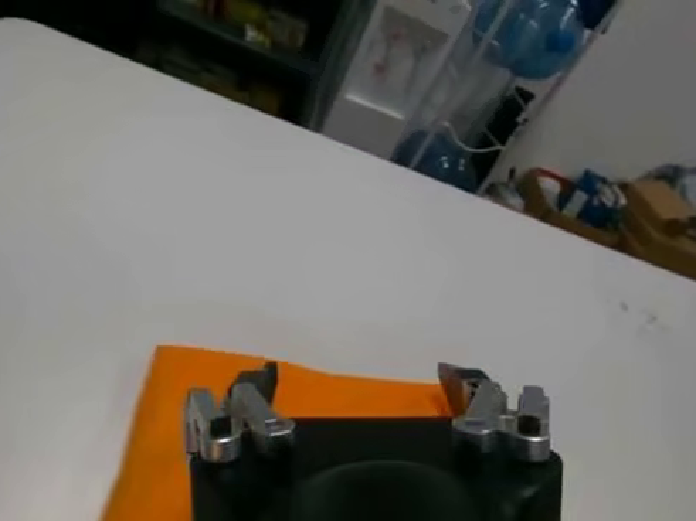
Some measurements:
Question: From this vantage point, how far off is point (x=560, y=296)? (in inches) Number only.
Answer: 23.9

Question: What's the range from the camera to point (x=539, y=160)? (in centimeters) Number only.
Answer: 230.8

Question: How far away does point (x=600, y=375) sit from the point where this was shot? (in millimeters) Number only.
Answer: 522

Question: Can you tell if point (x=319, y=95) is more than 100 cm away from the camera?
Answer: Yes.

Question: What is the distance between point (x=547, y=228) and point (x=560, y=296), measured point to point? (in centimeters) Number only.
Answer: 17.0

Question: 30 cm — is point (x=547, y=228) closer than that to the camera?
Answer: No.

